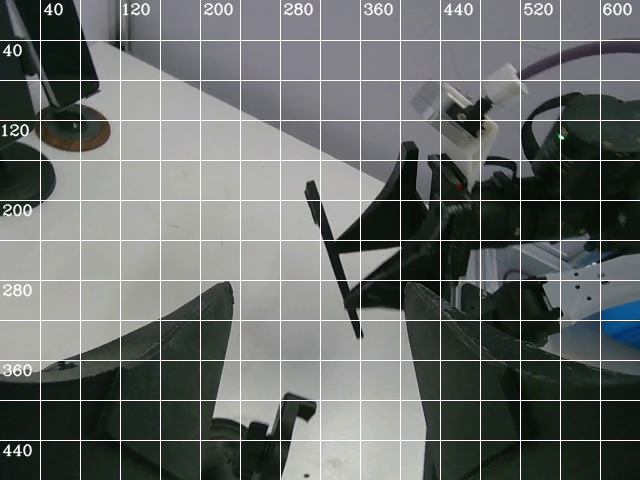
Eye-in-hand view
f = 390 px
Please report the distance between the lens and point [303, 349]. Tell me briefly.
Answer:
Point [303, 349] sits about 511 millimeters away.
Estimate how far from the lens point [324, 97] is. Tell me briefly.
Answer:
720 millimeters or so.
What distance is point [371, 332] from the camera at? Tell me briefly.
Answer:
That's 565 millimeters.
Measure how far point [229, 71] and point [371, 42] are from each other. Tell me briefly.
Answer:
Approximately 268 millimeters.
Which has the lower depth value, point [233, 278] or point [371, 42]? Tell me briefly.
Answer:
Point [233, 278], by the look of it.
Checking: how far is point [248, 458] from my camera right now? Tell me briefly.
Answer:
I'd say 235 millimeters.
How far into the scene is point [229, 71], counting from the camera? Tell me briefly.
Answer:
I'd estimate 723 millimeters.
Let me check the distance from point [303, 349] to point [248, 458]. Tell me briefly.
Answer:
Close to 276 millimeters.
